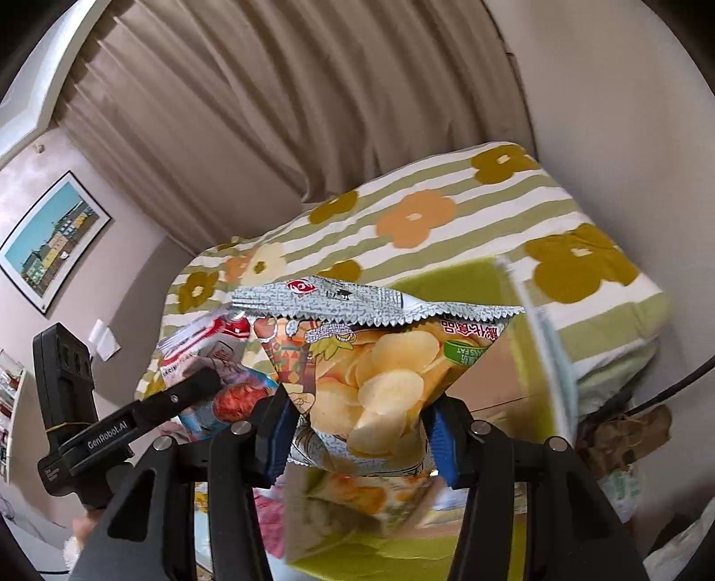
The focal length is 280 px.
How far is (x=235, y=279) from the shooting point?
1318mm

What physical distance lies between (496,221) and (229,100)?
50.58 inches

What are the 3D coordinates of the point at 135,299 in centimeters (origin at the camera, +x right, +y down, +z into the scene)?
(-128.0, -3.5, 118.6)

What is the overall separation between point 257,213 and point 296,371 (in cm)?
165.8

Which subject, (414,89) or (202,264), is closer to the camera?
(414,89)

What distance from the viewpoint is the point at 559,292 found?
440 millimetres

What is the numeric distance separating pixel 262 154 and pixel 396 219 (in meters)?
0.84

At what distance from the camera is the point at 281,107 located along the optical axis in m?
0.95

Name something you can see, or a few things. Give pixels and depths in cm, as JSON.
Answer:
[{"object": "flowered striped quilt", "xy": [447, 224], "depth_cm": 79.3}]

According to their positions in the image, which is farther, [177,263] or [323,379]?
[177,263]

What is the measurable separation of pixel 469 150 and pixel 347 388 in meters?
1.22

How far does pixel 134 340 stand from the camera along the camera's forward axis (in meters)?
1.11

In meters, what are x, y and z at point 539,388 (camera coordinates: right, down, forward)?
(0.167, 0.077, 0.206)

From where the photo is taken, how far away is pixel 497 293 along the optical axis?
0.29 metres

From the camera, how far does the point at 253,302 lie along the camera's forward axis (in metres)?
0.10

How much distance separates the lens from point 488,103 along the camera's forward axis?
870mm

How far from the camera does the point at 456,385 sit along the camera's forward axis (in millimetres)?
327

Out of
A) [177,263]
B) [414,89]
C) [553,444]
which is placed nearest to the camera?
[553,444]
